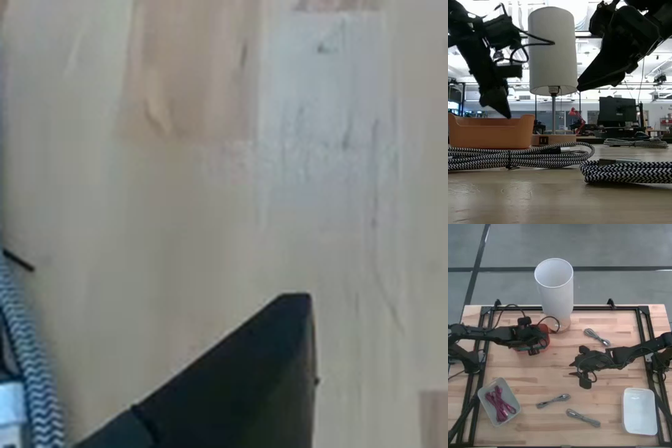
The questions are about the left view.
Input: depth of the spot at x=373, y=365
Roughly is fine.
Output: 22 centimeters
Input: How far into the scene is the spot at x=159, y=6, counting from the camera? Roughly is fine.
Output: 30 centimeters
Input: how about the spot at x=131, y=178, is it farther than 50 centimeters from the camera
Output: no
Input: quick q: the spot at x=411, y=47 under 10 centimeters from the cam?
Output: no
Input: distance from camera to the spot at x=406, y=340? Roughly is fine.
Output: 22 centimeters
